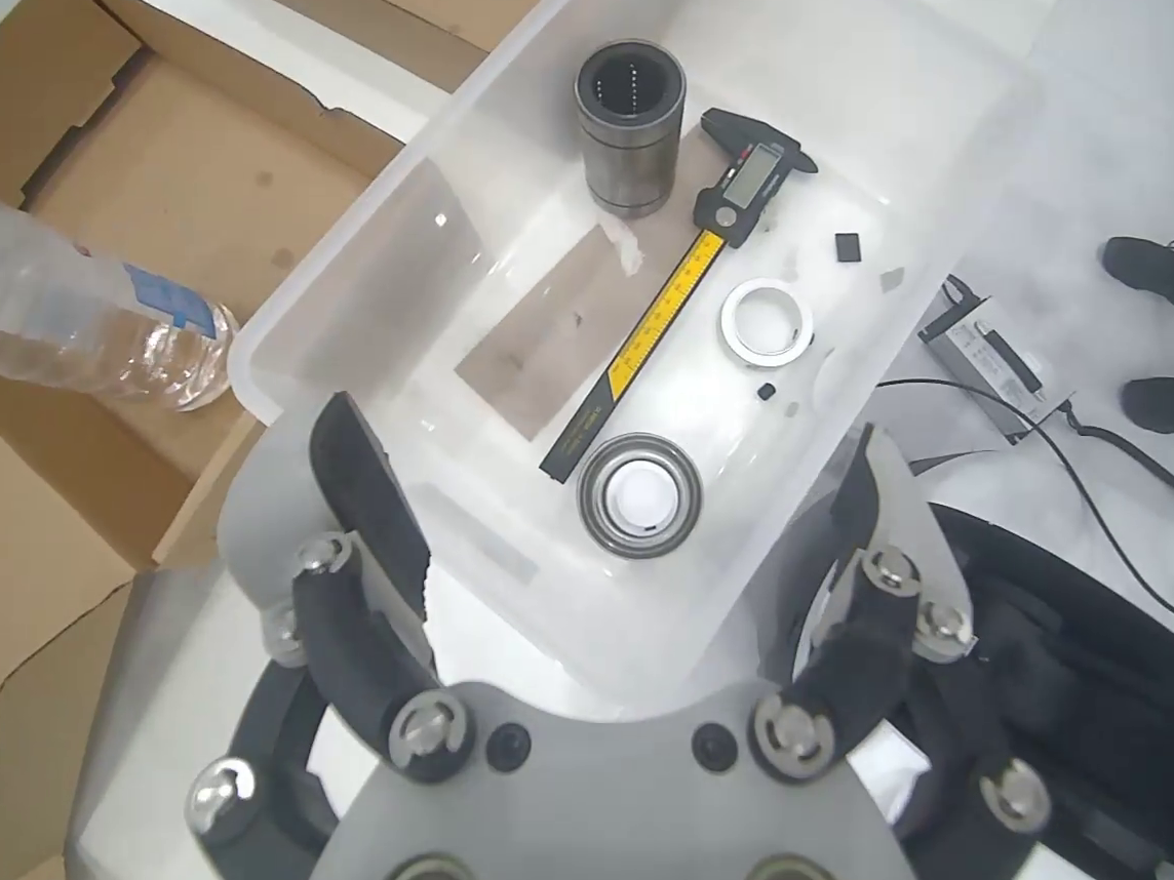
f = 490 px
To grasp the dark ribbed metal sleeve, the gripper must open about 46 millimeters.
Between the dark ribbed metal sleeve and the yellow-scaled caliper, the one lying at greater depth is the yellow-scaled caliper.
